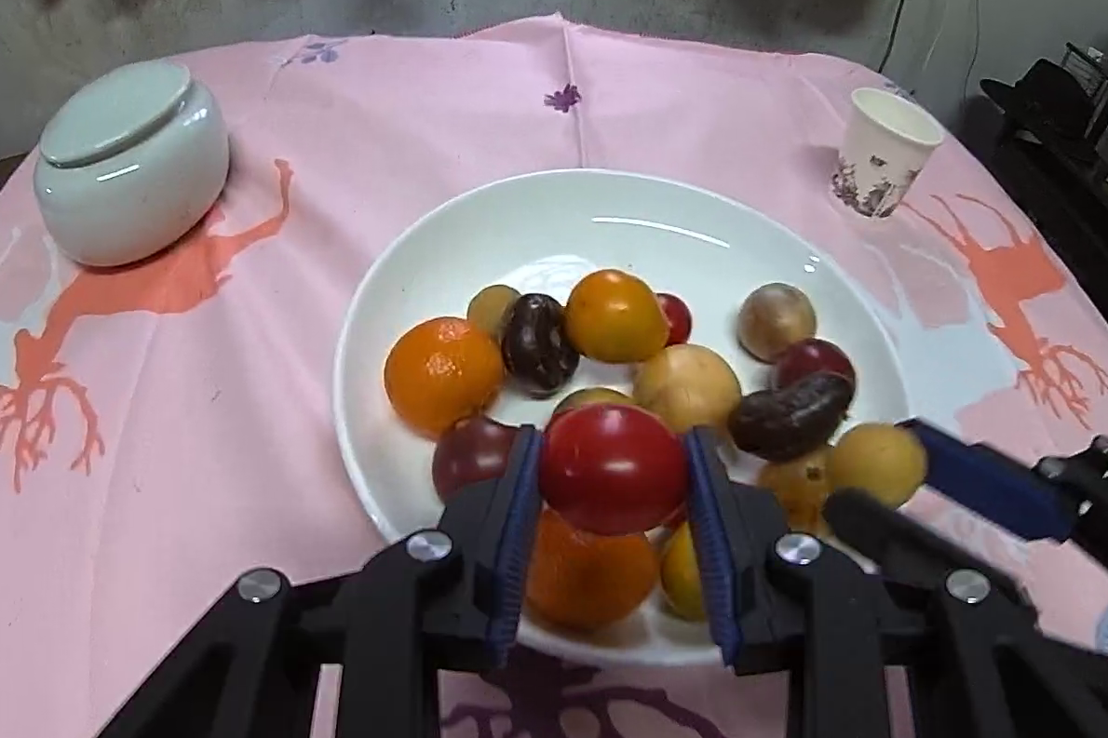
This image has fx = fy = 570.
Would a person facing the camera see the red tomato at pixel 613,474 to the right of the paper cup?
Yes
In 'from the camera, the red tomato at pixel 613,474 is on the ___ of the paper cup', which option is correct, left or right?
Left
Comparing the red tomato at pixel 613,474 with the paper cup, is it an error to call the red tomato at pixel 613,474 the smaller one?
No
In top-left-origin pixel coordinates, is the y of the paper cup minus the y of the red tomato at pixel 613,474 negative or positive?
Negative
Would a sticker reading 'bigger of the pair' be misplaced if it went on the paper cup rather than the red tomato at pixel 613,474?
No
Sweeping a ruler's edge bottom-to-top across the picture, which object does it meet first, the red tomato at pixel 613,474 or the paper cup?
The red tomato
